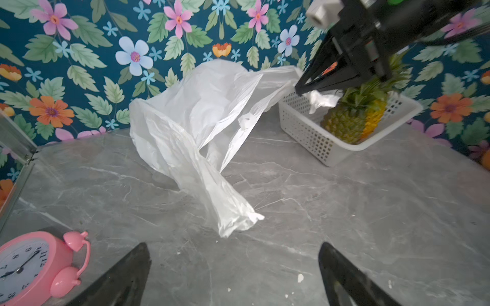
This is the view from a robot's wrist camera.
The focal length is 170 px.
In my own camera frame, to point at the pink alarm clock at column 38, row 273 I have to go down.
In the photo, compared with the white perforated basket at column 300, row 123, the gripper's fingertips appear lower.
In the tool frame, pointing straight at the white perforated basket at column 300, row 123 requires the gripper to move down.
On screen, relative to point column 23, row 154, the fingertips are lower.
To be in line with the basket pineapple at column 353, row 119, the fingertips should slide 269mm to the right.
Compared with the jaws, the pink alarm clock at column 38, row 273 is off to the left.
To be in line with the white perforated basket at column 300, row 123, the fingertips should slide 161mm to the right.
